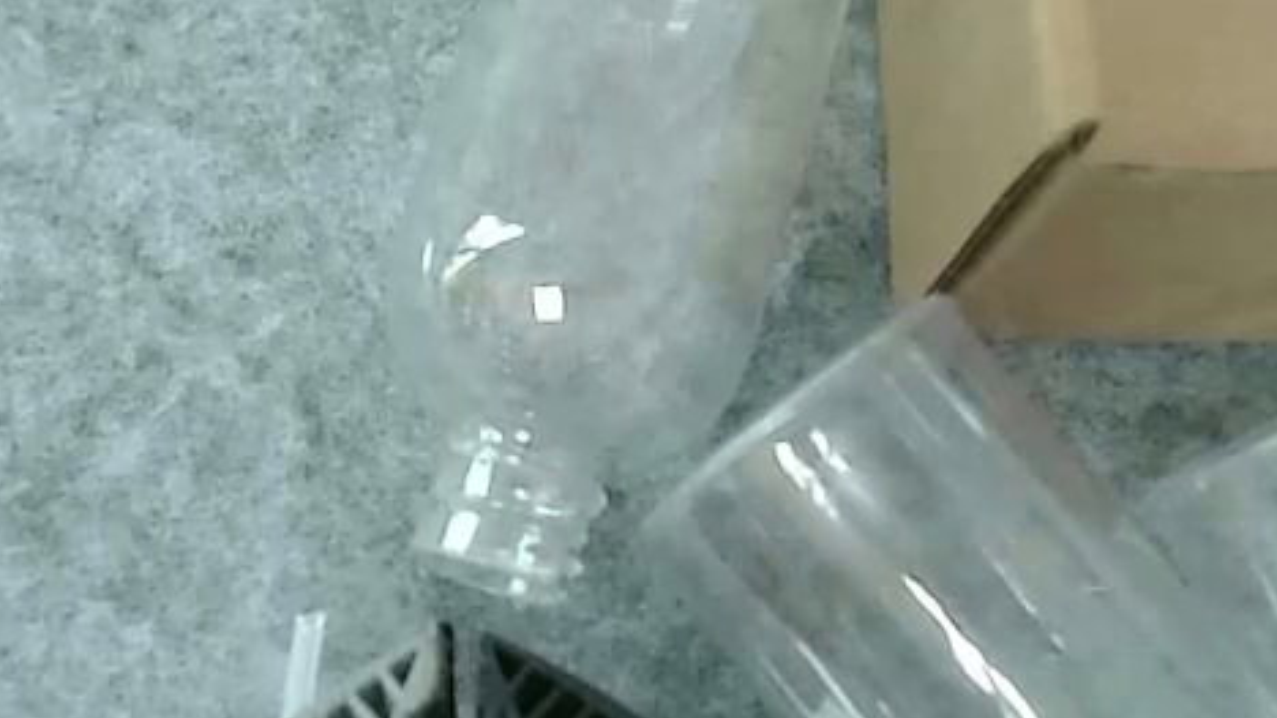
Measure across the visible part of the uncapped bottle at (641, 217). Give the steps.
Real size ~ 5.0 cm
Edge pixels: (430, 156), (776, 256)
Size in the image = sqrt((776 - 430)**2 + (256 - 156)**2) = 360 px
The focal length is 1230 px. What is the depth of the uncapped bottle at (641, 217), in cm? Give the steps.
Distance = focal length * real size / size in the image = 1230 * 5.0 / 360 = 17.1 cm
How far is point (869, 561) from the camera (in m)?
0.153
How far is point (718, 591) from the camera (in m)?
0.156
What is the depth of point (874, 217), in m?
0.172
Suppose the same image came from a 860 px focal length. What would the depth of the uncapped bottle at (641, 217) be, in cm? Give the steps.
Distance = focal length * real size / size in the image = 860 * 5.0 / 360 = 11.9 cm
